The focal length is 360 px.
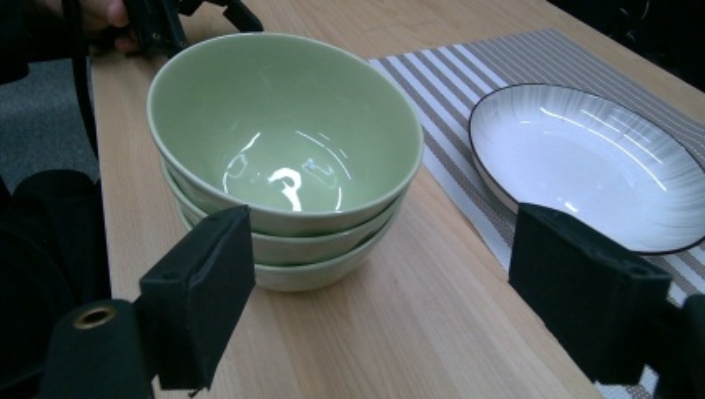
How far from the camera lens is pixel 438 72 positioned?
1.278 feet

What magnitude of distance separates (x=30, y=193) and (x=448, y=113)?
0.381 metres

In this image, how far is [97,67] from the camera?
0.349m

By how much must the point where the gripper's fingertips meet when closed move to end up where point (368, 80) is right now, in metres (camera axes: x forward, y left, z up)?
(0.088, 0.000, 0.072)

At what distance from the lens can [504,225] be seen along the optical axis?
0.873 ft

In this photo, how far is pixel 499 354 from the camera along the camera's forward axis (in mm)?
207

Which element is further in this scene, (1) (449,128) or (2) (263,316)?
(1) (449,128)

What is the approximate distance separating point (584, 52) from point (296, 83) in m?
0.417

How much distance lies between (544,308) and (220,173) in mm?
176

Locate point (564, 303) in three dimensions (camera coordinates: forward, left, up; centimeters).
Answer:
(7.6, -4.5, -2.2)

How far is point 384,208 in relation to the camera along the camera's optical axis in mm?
156

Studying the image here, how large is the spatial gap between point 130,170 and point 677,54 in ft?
5.409

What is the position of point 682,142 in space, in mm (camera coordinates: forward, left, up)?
(348, -321, 55)

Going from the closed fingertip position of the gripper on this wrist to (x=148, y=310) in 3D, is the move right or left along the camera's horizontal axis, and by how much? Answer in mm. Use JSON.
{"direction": "left", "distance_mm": 44}

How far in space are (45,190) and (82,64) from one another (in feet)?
0.421

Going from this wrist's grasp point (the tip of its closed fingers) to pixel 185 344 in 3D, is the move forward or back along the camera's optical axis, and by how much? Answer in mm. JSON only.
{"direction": "back", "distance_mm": 50}

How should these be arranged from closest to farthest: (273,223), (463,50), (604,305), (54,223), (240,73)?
(604,305), (273,223), (240,73), (54,223), (463,50)

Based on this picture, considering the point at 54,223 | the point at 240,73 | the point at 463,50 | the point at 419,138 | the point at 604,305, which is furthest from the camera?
the point at 463,50

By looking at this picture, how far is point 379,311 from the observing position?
0.217 metres

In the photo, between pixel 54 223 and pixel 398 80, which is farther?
pixel 398 80

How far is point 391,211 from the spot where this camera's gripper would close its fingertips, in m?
0.061

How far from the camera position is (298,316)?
0.211 metres

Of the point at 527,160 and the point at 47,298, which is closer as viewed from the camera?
the point at 47,298

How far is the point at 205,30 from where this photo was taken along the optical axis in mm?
405

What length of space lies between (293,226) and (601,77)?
1.449ft

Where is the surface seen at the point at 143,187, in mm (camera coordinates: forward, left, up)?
(262, 152, 9)

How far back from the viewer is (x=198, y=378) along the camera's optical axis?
0.064m
